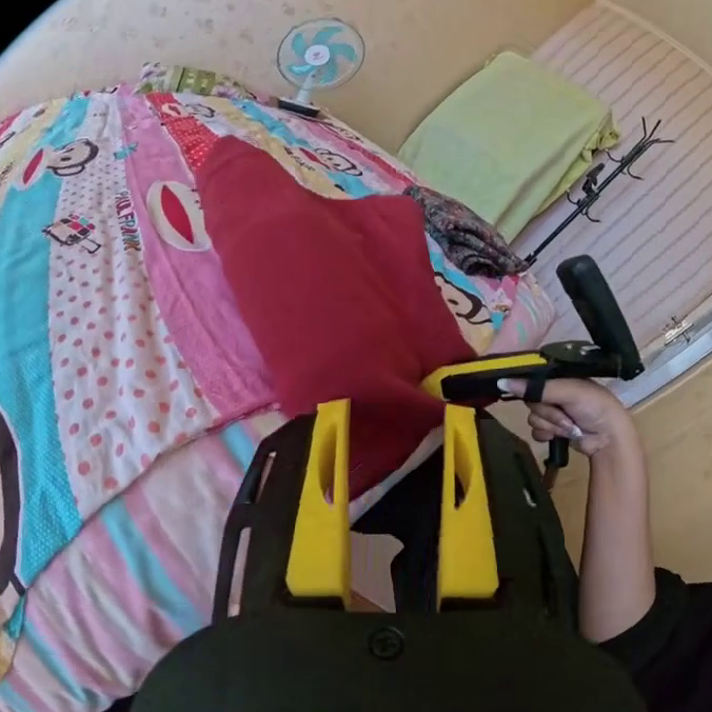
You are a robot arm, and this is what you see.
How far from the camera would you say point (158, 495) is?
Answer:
Close to 16.6 cm.
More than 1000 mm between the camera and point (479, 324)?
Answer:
no
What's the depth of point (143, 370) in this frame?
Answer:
I'd say 21.7 cm.
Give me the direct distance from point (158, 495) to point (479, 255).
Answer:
Just about 81.8 cm.
